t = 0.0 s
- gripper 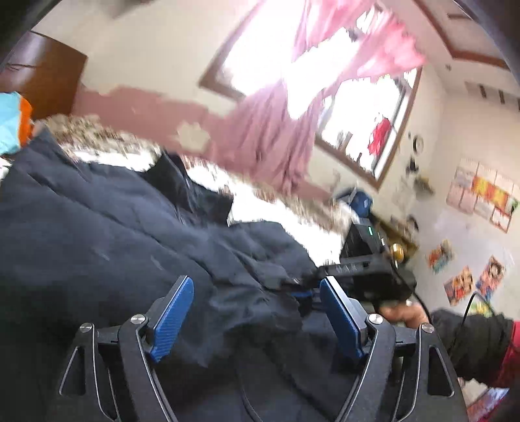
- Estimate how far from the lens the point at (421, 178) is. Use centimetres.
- 157 cm
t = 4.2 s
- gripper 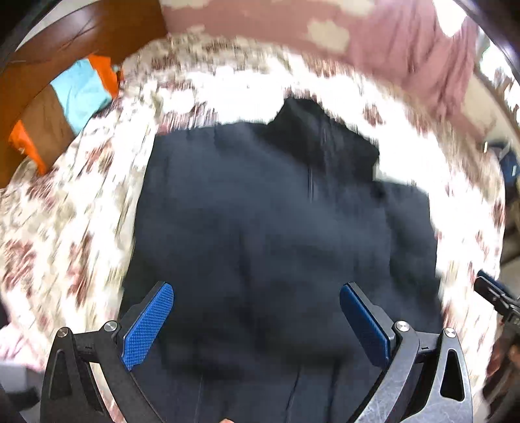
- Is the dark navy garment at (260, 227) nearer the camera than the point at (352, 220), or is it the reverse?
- the dark navy garment at (260, 227)
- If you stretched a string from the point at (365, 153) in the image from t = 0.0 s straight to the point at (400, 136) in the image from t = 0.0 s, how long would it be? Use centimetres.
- 52 cm
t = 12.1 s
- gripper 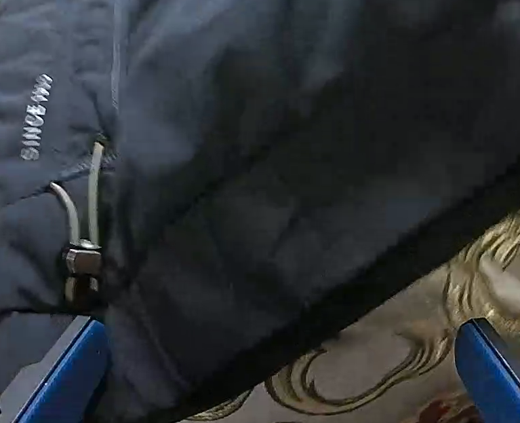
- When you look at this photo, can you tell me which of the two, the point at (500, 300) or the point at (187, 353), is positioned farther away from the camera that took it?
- the point at (500, 300)
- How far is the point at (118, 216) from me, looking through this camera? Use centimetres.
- 12 cm
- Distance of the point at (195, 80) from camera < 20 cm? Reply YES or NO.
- YES
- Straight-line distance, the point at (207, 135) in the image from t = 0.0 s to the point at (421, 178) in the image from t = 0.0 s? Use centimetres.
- 212 cm
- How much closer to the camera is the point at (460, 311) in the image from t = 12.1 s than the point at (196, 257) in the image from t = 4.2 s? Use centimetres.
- 6 cm
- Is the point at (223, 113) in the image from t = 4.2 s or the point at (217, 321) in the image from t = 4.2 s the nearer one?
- the point at (217, 321) in the image from t = 4.2 s
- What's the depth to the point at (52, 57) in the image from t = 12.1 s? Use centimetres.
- 18 cm
